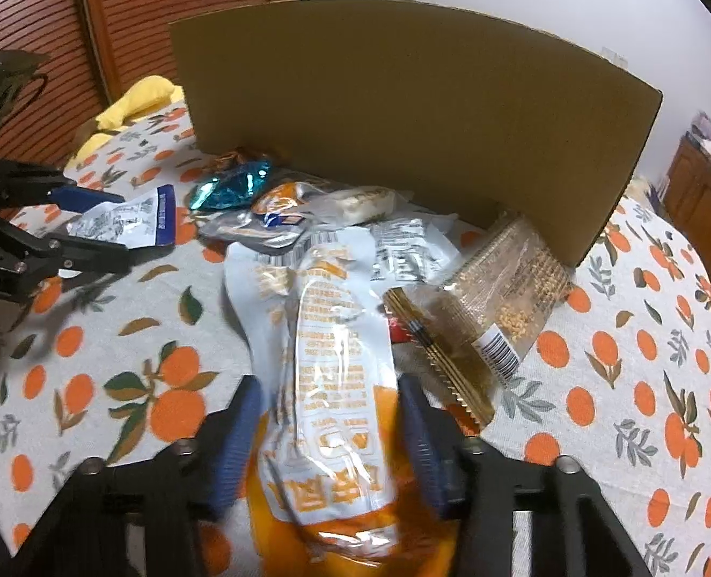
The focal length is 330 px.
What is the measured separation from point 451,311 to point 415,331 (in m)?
0.016

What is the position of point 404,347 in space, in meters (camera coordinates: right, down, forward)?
(0.021, 0.024, 0.136)

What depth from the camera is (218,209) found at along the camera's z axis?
7.67 inches

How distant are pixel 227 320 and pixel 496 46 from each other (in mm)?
177

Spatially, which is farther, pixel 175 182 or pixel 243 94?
pixel 175 182

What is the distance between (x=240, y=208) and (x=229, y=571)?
18.7cm

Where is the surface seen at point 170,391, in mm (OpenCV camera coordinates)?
(-77, 43, 119)

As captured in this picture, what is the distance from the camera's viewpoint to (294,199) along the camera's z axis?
0.571ft

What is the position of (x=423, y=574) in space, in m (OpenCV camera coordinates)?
(0.024, 0.087, 0.072)

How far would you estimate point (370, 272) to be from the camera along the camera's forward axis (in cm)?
13.7

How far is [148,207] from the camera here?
17.2 cm

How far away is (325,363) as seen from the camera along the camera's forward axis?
0.107 meters

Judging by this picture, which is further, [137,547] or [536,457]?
[536,457]

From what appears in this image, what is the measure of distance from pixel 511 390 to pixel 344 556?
94 mm

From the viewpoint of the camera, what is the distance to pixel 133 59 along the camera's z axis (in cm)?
53.6

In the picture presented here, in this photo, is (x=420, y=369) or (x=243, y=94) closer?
(x=420, y=369)

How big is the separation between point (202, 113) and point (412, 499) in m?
0.274

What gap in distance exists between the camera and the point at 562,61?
9.7 cm

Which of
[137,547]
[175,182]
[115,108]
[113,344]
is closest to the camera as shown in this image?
[137,547]

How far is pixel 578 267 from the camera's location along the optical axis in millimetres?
176

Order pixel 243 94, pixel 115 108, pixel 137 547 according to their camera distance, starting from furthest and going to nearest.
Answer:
pixel 115 108, pixel 243 94, pixel 137 547

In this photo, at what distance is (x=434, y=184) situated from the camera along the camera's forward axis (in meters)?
0.183

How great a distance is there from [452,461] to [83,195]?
0.252 metres
